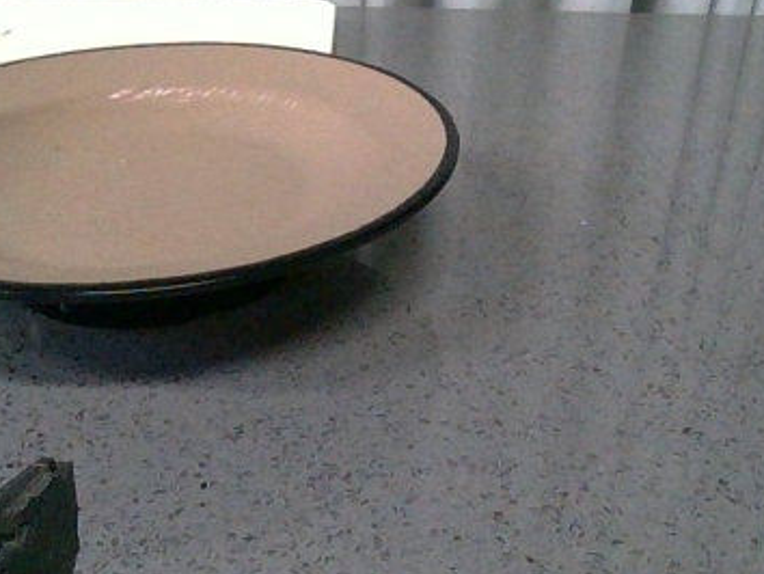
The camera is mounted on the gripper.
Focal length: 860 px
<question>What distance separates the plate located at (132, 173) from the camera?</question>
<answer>13.8 inches</answer>
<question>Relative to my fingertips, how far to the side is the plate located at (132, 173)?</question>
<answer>Left: 3.6 inches</answer>
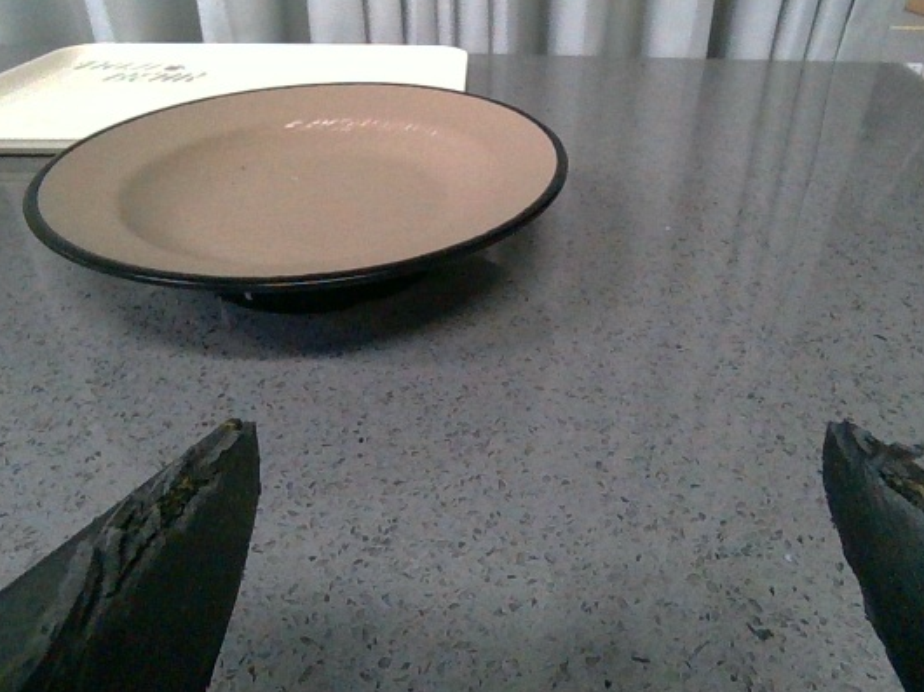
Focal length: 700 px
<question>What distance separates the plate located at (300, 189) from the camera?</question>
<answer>13.8 inches</answer>
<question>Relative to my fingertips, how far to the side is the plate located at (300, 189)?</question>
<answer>Left: 3.7 inches</answer>
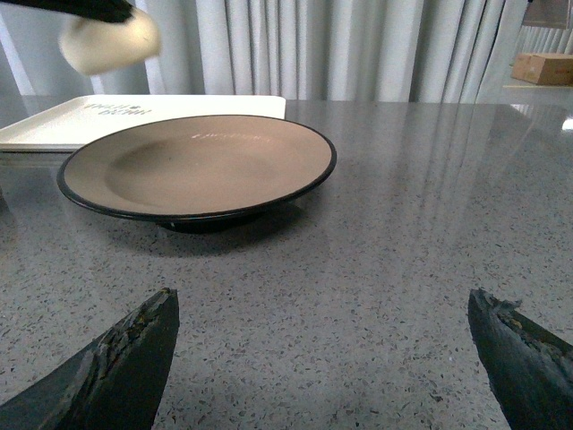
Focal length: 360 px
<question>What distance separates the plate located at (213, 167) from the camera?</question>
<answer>13.9 inches</answer>
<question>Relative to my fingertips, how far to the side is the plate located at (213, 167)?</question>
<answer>Left: 3.2 inches</answer>
